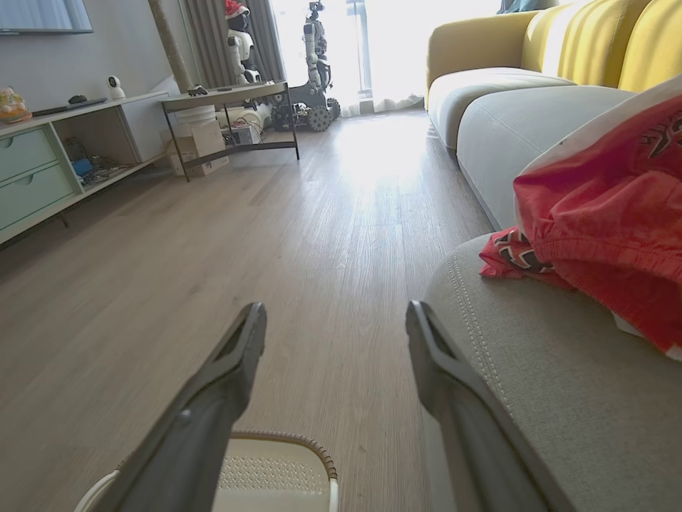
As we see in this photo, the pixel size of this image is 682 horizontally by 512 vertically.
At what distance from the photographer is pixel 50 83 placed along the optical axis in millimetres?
1887

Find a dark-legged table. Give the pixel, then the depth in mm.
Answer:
(234,120), 2832 mm

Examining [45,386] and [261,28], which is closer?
[45,386]

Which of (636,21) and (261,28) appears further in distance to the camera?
(261,28)

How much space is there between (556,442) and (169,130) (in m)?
2.330

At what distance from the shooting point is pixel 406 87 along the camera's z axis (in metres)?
3.576

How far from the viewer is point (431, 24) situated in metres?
3.302

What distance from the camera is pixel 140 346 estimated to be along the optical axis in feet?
2.971

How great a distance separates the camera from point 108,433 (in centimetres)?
68.3

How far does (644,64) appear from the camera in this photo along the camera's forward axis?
3.985 feet

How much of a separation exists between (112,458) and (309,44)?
3.203 m

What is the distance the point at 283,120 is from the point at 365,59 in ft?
3.356

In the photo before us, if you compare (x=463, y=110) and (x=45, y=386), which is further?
(x=463, y=110)

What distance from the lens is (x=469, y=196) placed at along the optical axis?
4.841 feet

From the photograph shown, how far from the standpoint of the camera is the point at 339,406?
67.7 cm

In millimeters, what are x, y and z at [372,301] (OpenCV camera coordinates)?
(83, 124, 947)

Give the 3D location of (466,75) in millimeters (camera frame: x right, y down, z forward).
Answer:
(740, -1062, 2097)

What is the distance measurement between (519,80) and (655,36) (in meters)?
0.511
